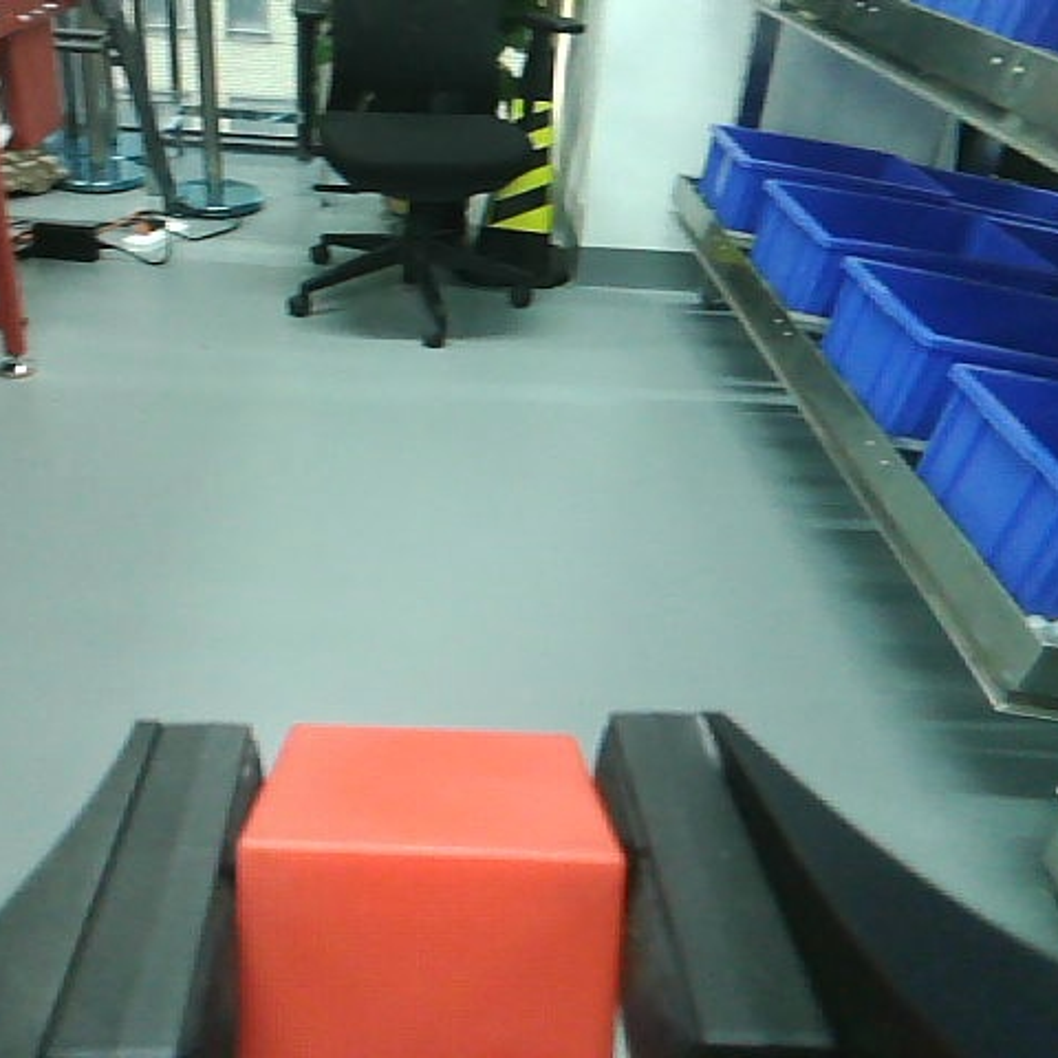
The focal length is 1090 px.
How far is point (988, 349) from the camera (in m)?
1.528
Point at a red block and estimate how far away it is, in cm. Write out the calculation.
Location: (428, 880)
Edges: (239, 891), (622, 891)
Size in pixels = 622 - 239 = 383 px
Physical size ~ 3.3 cm
Depth = focal length * physical size / size in pixels = 1090 * 3.3 / 383 = 9.4 cm
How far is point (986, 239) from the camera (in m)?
2.164
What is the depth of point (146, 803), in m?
0.099
